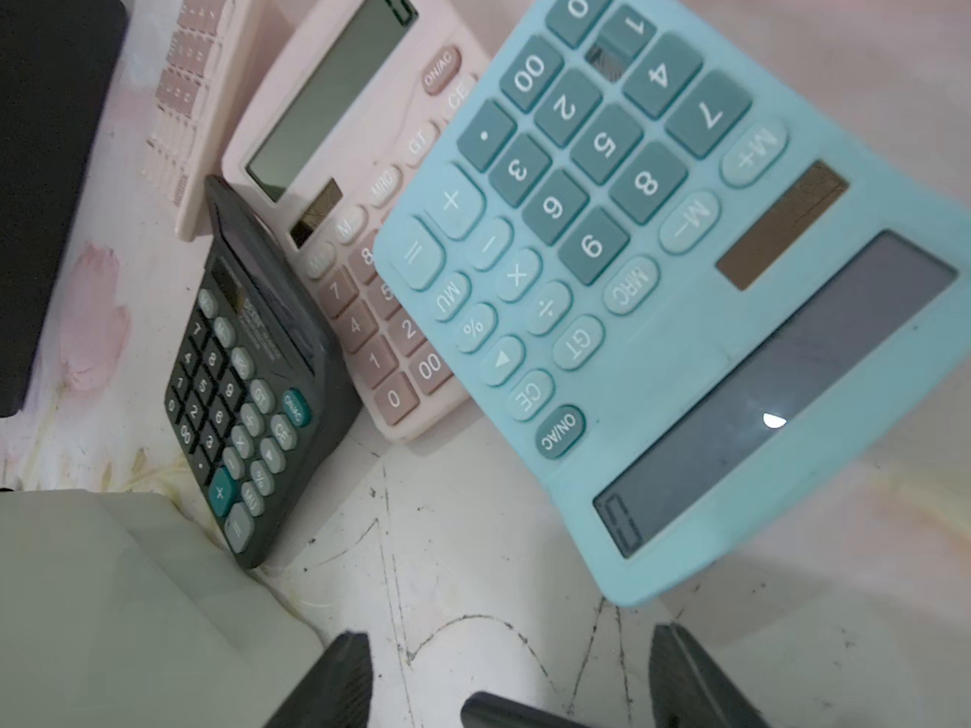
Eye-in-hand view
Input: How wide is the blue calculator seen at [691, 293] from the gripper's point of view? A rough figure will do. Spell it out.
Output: Fifteen centimetres.
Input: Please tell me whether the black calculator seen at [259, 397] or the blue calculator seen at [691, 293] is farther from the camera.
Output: The black calculator.
